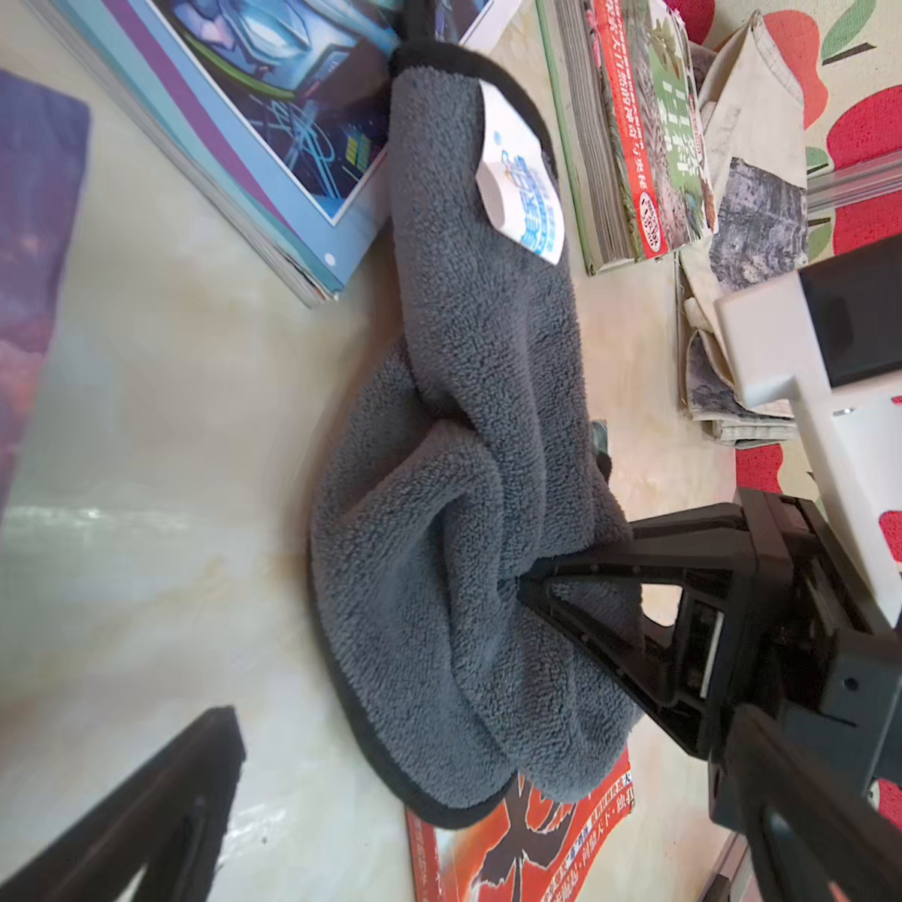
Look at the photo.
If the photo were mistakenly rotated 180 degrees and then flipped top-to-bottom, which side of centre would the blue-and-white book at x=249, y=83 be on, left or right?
Right
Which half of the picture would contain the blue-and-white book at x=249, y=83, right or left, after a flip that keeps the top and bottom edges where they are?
Right
